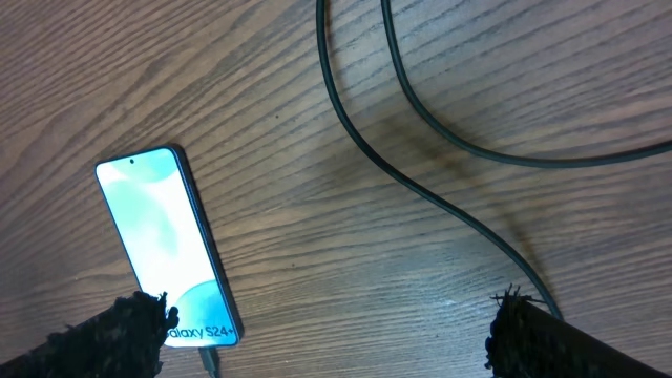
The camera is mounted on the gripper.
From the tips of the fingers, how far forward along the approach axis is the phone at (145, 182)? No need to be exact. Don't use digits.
one hundred forty-seven millimetres
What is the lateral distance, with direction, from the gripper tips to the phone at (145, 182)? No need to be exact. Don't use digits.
left: one hundred thirty-four millimetres
